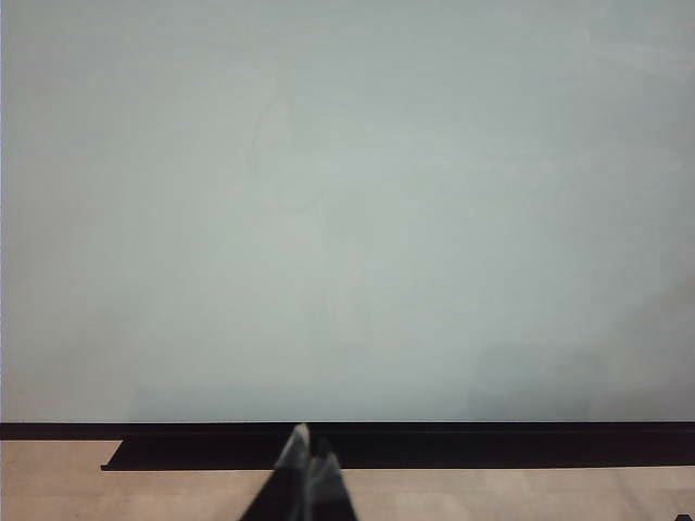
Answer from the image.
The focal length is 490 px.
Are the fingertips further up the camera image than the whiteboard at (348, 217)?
No.
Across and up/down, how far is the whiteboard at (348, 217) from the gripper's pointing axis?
0.1 centimeters to the left, 8.6 centimeters down.
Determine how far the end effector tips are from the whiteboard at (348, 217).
Roughly 32.1 centimeters.
